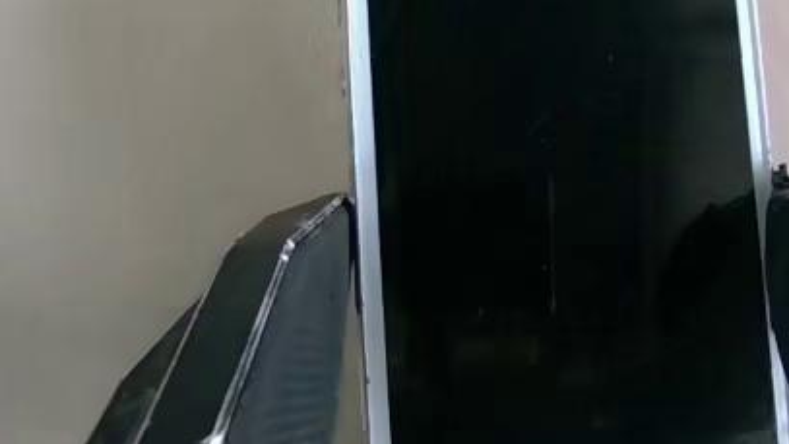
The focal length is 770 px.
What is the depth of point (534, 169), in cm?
9.8
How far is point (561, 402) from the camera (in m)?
0.094
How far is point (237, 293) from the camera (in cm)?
7.0
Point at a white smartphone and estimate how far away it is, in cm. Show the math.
Pixel: (582, 423)
Edges: (358, 215), (766, 194)
Size in pixels = √((766 - 358)² + (215 - 194)²) = 409 px
Actual size ≈ 5.3 cm
Distance = focal length × actual size / size in pixels = 770 × 5.3 / 409 = 10.0 cm
